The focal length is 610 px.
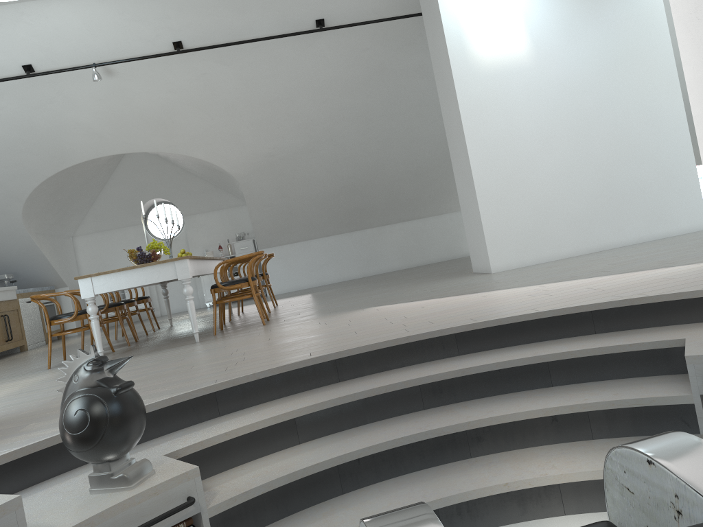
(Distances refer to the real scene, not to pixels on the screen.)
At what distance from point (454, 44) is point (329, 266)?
5800 millimetres

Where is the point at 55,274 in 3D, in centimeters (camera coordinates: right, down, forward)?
(-532, 53, 1093)

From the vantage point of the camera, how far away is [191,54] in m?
8.10

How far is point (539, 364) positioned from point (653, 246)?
3829mm

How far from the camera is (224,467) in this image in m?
2.86

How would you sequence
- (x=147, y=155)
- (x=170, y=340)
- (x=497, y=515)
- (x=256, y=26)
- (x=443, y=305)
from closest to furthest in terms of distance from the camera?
1. (x=497, y=515)
2. (x=443, y=305)
3. (x=170, y=340)
4. (x=256, y=26)
5. (x=147, y=155)

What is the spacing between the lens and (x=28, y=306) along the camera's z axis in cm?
982

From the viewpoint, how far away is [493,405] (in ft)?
10.1

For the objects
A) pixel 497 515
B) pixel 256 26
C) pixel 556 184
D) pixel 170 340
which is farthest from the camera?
pixel 256 26

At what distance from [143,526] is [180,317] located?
27.8 ft

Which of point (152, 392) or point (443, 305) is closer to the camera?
point (152, 392)

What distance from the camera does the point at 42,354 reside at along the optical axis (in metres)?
7.98

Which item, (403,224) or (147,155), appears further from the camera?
(403,224)

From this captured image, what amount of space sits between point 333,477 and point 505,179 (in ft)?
16.0

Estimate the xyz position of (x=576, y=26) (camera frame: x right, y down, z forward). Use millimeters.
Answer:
(2591, -2523, 7013)

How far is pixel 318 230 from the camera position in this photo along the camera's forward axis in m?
11.6

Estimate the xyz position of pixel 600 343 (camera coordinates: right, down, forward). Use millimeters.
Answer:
(1307, 516, 3197)

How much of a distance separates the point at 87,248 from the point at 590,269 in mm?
9938

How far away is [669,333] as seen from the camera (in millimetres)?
3114

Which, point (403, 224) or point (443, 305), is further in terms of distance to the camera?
point (403, 224)

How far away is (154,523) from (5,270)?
32.4 feet

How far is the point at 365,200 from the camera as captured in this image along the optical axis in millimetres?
11178

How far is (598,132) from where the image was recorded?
700 cm
